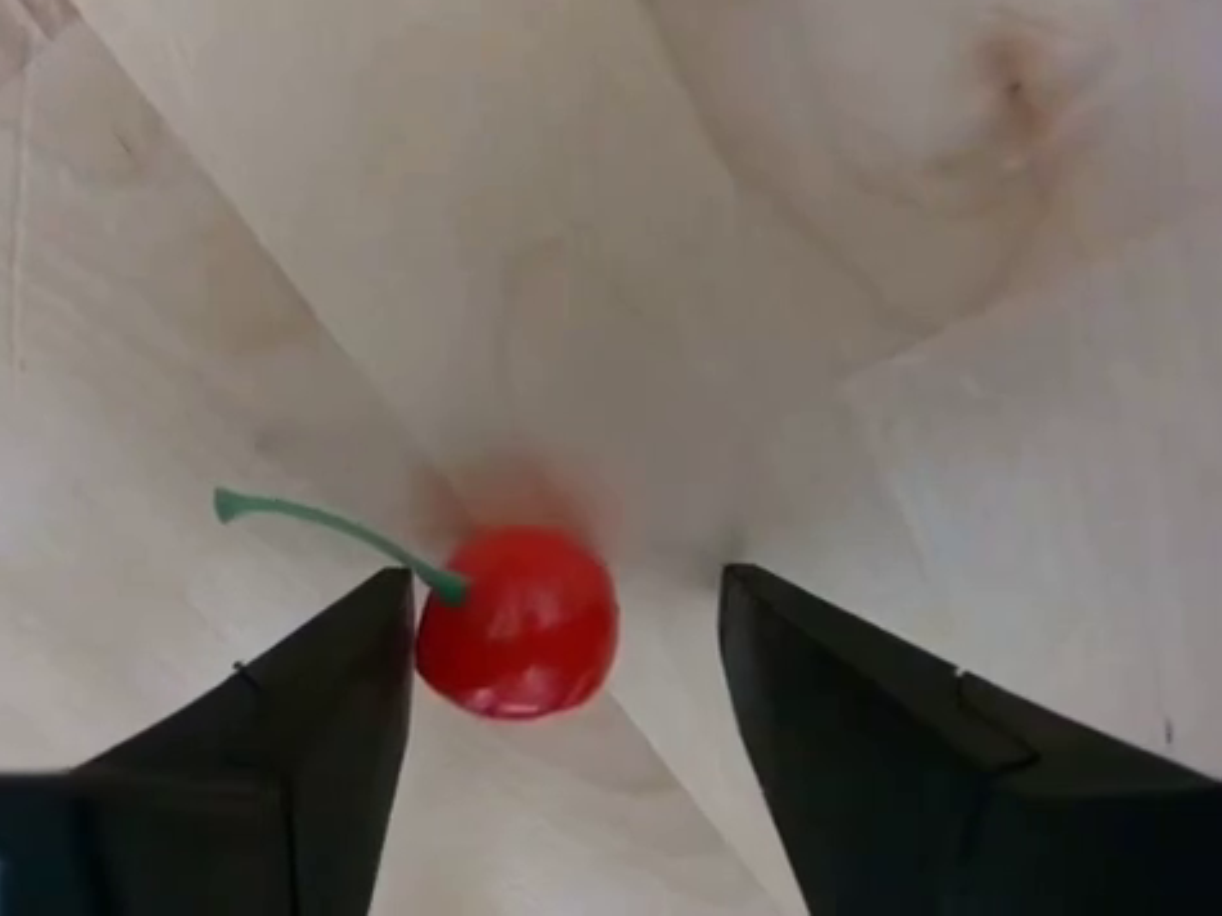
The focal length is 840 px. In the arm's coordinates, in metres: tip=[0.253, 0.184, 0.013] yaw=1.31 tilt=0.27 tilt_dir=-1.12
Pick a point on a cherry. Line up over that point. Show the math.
Cherry: at (515, 623)
Where the gripper would land: (570, 602)
Gap right in the picture ≈ -0.006 m
Gap up in the picture ≈ 0.000 m
Picture right, in the arm's axes = (cos(yaw), sin(yaw)) = (cos(1.31), sin(1.31)) = (0.258, 0.966)
Picture up, in the arm's axes = (-sin(yaw), cos(yaw)) = (-0.966, 0.258)
Move = gap right × picture right + gap up × picture up = -0.006 × (0.258, 0.966) + 0.000 × (-0.966, 0.258) = (-0.002, -0.006) m
Target = tip + move = (0.253, 0.184) + (-0.002, -0.006) = (0.251, 0.178) m
Distance to move = √((-0.002)² + (-0.006)²) = 0.006 m
Already lined up (within 0.02 m)? 0.006 < 0.02, so yes
